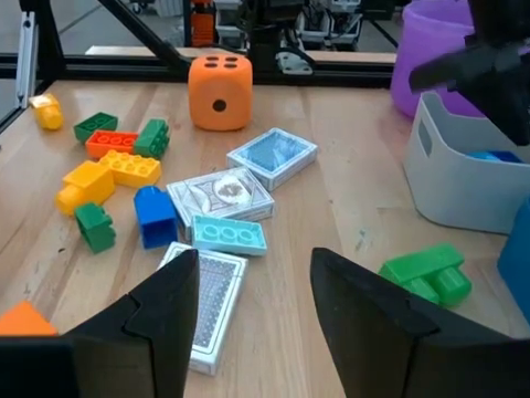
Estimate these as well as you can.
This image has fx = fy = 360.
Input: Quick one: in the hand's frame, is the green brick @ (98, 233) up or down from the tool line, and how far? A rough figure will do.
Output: In the gripper's frame, the vertical correction needed to align with the green brick @ (98, 233) is 8 cm down.
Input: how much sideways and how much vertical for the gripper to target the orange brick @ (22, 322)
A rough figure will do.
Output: Move the gripper 14 cm left and 10 cm down.
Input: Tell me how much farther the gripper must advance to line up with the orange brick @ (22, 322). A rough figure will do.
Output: The orange brick @ (22, 322): 9 cm.
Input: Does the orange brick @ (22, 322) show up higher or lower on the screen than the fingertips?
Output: In the photo, the orange brick @ (22, 322) appears lower than the fingertips.
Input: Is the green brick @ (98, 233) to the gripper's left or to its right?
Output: Confirmed: left.
